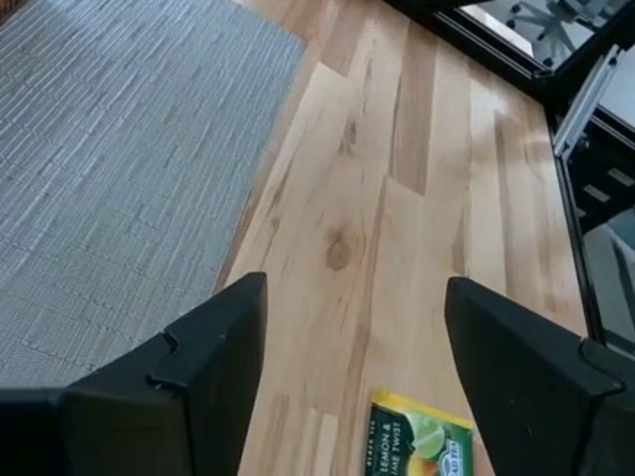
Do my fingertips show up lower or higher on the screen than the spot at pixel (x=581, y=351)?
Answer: higher
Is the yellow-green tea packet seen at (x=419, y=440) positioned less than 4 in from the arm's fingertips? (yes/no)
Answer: no
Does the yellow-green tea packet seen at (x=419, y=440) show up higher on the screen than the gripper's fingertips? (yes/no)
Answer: no
